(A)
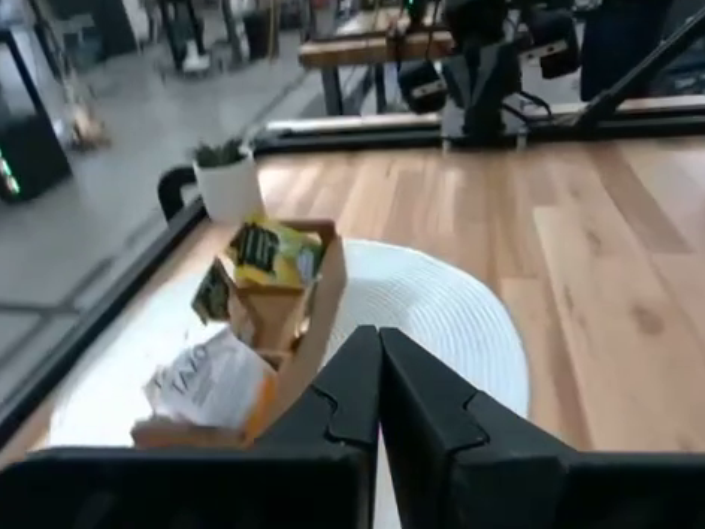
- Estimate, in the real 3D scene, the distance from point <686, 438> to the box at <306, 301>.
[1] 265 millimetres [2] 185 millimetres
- 1
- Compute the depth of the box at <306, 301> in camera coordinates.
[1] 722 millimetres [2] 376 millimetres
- 2
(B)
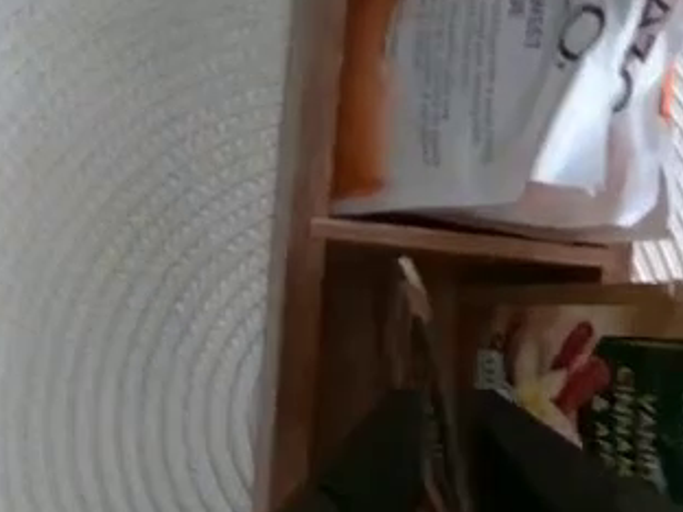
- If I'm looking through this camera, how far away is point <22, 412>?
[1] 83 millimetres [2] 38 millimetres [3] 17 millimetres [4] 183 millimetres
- 4
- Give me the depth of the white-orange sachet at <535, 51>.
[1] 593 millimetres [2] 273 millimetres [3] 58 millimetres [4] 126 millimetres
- 4
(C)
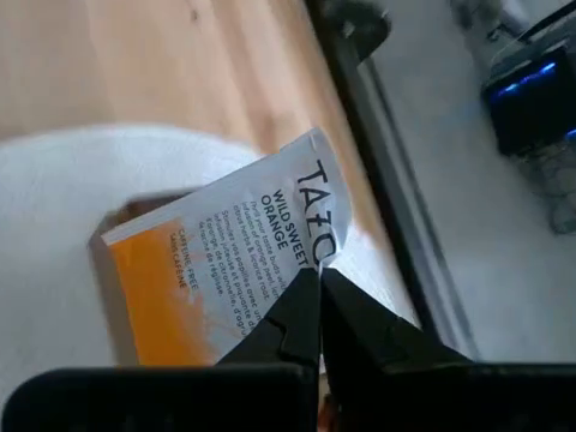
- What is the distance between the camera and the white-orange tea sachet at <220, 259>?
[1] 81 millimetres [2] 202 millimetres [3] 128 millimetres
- 3
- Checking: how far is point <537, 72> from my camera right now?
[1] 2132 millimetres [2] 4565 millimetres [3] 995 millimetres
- 1
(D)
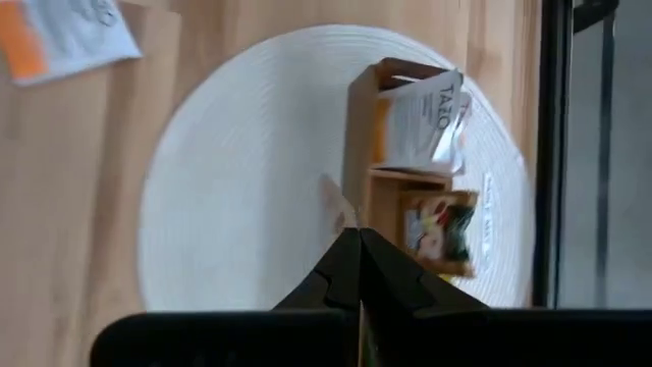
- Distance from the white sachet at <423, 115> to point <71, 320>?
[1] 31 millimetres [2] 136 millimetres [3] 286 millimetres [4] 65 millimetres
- 3
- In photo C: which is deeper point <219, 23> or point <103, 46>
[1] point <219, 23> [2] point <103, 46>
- 1
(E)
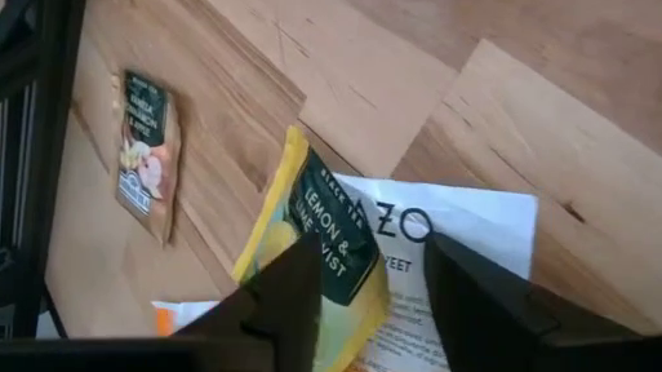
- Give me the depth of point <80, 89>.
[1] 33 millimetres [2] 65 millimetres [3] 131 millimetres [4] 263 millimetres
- 4
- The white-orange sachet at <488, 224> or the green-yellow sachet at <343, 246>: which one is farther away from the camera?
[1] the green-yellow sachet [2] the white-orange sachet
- 1
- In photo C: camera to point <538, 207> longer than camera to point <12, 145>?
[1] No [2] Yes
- 2
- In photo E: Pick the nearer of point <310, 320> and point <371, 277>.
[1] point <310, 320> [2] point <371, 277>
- 1
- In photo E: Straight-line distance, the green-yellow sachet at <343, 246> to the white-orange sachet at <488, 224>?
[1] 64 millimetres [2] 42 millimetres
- 2
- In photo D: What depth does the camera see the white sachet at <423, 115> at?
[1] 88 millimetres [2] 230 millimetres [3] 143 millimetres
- 2
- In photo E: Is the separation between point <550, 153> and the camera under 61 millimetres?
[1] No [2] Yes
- 1
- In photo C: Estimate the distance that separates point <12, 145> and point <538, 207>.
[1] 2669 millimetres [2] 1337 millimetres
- 1
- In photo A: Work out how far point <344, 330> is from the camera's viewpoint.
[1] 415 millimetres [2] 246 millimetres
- 1
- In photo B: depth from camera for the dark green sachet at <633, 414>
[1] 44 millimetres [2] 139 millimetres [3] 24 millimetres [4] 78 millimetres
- 2
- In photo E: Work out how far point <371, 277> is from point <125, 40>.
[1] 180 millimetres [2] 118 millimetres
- 1
